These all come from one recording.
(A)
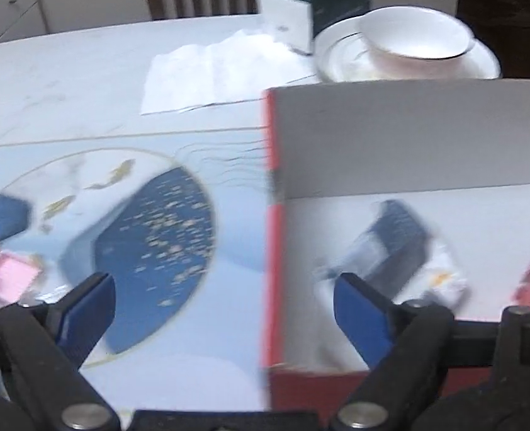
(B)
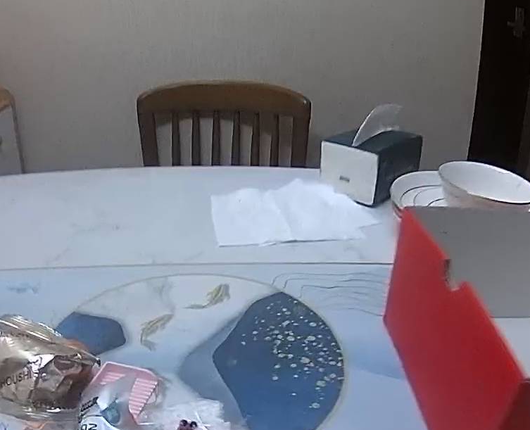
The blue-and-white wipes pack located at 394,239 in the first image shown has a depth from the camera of 27.9 centimetres.
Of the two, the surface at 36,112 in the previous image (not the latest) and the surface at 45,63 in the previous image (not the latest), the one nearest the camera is the surface at 36,112 in the previous image (not the latest).
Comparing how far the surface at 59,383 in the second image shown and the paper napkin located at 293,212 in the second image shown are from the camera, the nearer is the surface at 59,383 in the second image shown.
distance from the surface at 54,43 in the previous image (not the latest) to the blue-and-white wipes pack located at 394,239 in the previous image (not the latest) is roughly 65.1 centimetres
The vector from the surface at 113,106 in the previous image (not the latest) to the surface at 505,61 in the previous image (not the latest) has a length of 211.5 centimetres.
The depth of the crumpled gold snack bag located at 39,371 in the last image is 30.0 centimetres.
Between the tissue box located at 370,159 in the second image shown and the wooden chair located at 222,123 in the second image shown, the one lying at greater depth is the wooden chair.
